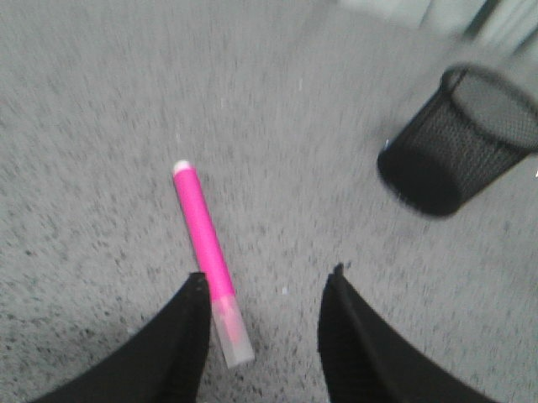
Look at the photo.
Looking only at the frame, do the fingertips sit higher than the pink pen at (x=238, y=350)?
Yes.
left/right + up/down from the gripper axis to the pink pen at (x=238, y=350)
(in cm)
Shift 1.5 centimetres left and 9.0 centimetres down.
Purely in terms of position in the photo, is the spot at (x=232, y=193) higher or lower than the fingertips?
The spot at (x=232, y=193) is higher in the photo.
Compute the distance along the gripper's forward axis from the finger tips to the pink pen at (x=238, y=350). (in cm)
Looks like 8.1 centimetres.
